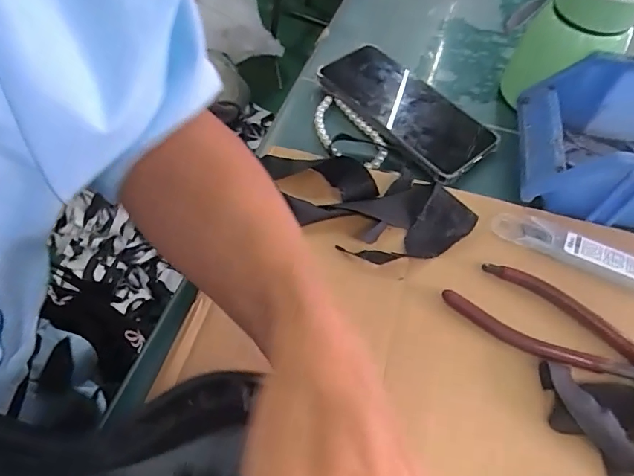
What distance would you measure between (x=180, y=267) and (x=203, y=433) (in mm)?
82

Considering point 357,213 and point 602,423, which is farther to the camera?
point 357,213

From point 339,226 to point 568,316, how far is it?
0.164 meters

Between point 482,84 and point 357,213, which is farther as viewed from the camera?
point 482,84

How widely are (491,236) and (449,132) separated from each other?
116mm

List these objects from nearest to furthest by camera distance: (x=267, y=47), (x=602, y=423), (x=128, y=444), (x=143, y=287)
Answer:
(x=128, y=444) → (x=602, y=423) → (x=143, y=287) → (x=267, y=47)

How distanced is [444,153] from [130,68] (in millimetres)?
267

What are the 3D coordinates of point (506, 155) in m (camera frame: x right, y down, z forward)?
(0.168, -0.073, 0.398)

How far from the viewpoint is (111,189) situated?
24.1 centimetres

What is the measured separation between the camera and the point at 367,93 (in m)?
0.411

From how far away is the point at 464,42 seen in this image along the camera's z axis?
1.633 feet

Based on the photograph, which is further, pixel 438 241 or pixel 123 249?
pixel 123 249

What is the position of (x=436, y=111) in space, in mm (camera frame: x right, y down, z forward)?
(109, -115, 408)

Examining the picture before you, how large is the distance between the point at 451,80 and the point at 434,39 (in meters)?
0.059

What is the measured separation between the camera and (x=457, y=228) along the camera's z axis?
0.325 metres

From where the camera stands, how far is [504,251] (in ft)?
1.054

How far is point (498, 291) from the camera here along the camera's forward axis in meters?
0.310

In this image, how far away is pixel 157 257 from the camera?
1.112m

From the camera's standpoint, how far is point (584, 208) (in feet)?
1.117

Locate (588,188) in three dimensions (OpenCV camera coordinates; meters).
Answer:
(0.194, -0.035, 0.323)

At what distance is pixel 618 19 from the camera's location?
1.169 ft

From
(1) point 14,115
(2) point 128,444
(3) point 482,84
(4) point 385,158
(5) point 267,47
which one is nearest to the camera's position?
(1) point 14,115

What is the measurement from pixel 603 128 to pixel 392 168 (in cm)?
20.3
